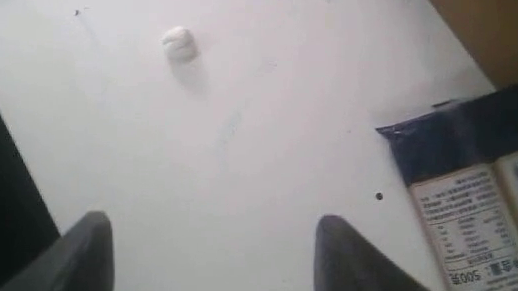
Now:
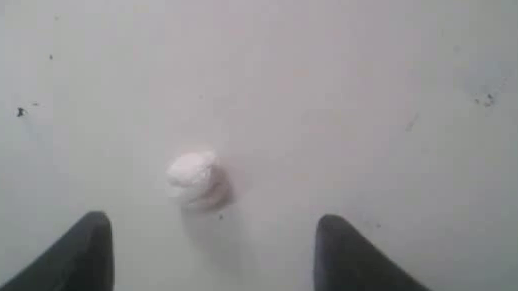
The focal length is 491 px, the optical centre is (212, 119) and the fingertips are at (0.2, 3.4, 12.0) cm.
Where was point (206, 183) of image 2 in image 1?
[184, 38]
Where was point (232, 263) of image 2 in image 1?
[198, 88]
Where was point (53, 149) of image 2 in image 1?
[96, 31]
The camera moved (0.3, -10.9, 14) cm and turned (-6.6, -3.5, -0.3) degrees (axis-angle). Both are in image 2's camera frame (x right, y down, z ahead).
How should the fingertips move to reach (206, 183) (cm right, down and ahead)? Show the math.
Match in image 1: (184, 38)
Lens distortion: small
Corrected for the turn = (184, 38) rotated by (6.6, 3.5, 0.3) degrees = (214, -21)
Disparity in y = -21 - 183 = -204 px
Pixels from centre = -21 - 119 = -140 px
Depth = (focal length * move down - pixels from centre * move ahead) / disparity = (491 * (-10.9) - (-140) * 14) / (-204) = (-5351.9 - (-1960)) / (-204) = -3391.9 / (-204) = 16.6 cm
Right of the camera = (x - centre x) * depth / focal length = (206 - 212) * 16.6 / 491 = -0.2 cm
Down from the camera = (y - centre y) * depth / focal length = (183 - 119) * 16.6 / 491 = 2.2 cm
From the fingertips = (right, down, depth) - fingertips = (-0.2, 2.2, 16.6) - (0.2, 3.4, 12.0) = (-0.4, -1.2, 4.6) cm
Between the fingers? no
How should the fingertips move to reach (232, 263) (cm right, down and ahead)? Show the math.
Match in image 1: (198, 88)
Lens distortion: small
Corrected for the turn = (198, 88) rotated by (6.6, 3.5, 0.3) degrees = (228, 31)
Disparity in y = 31 - 263 = -232 px
Pixels from centre = 31 - 119 = -88 px
Depth = (focal length * move down - pixels from centre * move ahead) / disparity = (491 * (-10.9) - (-88) * 14) / (-232) = (-5351.9 - (-1232)) / (-232) = -4119.9 / (-232) = 17.8 cm
Right of the camera = (x - centre x) * depth / focal length = (232 - 212) * 17.8 / 491 = 0.7 cm
Down from the camera = (y - centre y) * depth / focal length = (263 - 119) * 17.8 / 491 = 5.2 cm
From the fingertips = (right, down, depth) - fingertips = (0.7, 5.2, 17.8) - (0.2, 3.4, 12.0) = (0.5, 1.8, 5.8) cm
Between the fingers? no
